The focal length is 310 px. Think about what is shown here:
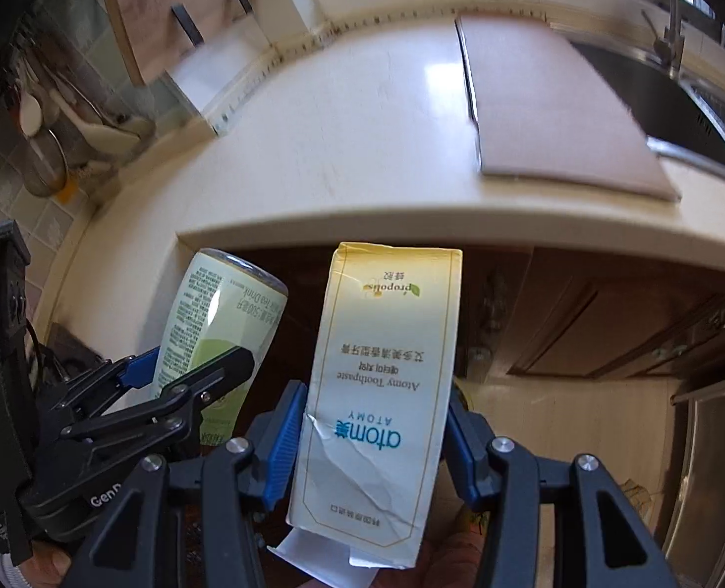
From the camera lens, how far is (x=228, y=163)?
322mm

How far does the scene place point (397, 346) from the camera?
0.099 meters

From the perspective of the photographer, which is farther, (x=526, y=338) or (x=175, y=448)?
(x=526, y=338)

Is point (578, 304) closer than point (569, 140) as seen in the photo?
No

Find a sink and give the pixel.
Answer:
(674,96)

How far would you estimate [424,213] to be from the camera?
0.204 m

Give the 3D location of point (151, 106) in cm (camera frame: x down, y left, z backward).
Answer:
(-29.1, 32.1, -31.4)

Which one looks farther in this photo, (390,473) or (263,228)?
(263,228)

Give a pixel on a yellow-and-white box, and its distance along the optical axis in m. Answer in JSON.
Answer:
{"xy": [382, 393], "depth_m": 0.096}

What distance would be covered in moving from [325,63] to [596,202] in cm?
44.2

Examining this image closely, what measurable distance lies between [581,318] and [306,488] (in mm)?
415

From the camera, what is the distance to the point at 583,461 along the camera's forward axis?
0.059 meters

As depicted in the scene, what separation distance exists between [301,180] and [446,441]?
0.238 meters

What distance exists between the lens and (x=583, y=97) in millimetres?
198

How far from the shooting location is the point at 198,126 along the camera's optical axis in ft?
1.163

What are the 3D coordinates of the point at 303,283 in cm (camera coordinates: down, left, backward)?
(-1.4, 7.7, -39.4)

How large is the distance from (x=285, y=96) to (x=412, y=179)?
291 mm

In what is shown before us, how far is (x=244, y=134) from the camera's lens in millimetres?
344

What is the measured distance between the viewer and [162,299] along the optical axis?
26.9cm
